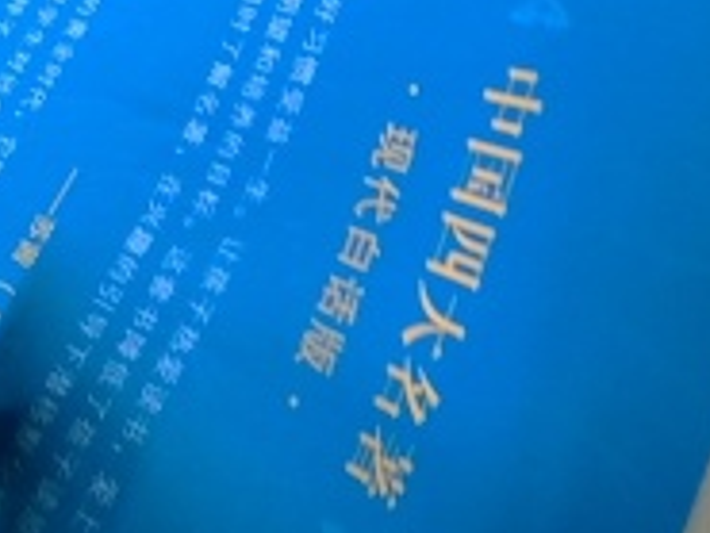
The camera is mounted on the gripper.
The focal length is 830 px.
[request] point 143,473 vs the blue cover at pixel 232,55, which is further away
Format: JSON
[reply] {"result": "blue cover at pixel 232,55"}
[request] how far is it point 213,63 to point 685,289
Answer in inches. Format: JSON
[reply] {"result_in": 3.3}
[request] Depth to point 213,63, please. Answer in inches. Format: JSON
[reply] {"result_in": 5.4}
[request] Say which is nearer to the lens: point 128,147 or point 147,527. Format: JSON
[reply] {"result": "point 147,527"}
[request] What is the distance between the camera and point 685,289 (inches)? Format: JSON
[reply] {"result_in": 3.6}
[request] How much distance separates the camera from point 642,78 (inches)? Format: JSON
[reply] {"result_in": 4.0}
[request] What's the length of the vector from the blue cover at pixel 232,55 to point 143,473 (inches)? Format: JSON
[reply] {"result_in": 2.7}
